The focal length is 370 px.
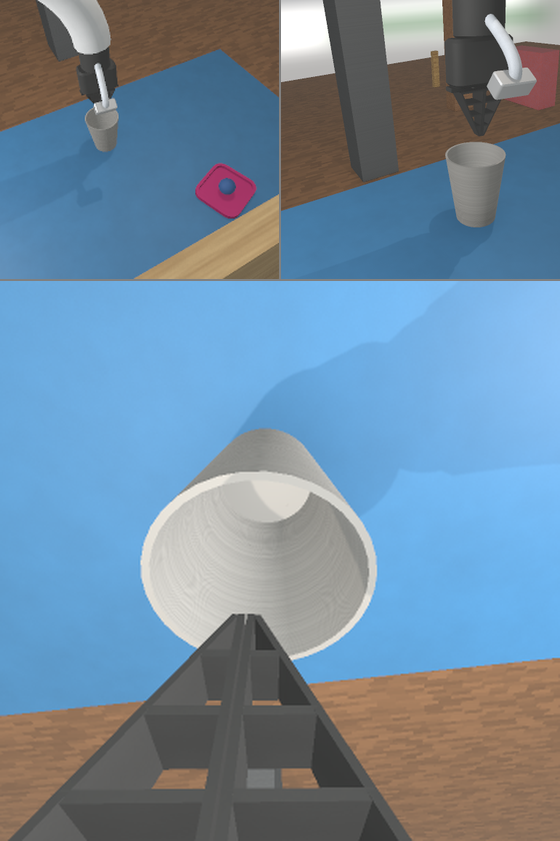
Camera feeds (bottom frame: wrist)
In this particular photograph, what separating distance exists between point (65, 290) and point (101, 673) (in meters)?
0.27

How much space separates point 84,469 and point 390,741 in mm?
1575

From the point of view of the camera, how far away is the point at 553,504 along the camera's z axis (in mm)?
242

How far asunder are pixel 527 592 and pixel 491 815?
222.3 cm

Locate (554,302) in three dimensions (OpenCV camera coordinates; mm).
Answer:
(137, -129, 182)

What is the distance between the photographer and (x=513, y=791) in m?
1.73

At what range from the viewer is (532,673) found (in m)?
1.26

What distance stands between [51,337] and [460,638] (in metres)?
0.34

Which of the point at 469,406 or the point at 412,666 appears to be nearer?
the point at 469,406

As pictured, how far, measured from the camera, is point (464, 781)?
1667 mm

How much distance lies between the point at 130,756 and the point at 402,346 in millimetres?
213

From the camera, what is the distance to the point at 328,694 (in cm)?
131.0

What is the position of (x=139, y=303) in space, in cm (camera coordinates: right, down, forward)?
(-6.7, -12.4, 18.3)

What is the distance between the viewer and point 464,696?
1.33 meters

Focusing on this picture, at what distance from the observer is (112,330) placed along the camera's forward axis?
189mm

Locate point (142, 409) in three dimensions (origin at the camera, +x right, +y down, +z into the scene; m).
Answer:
(-0.076, -0.084, 0.209)

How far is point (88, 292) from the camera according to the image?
0.593ft

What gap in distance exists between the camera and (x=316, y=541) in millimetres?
203

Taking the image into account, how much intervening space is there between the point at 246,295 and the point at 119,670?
29.0 cm
